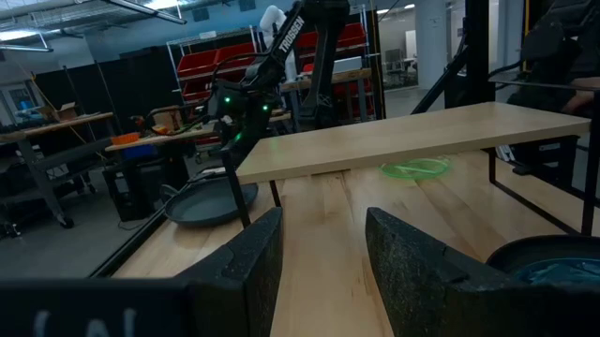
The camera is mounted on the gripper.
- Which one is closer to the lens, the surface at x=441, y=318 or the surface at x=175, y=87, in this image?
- the surface at x=441, y=318
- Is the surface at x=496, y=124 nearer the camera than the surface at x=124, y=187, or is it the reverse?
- the surface at x=496, y=124
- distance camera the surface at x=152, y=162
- about 3.01 meters
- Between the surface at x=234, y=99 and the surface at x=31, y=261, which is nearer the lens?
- the surface at x=234, y=99
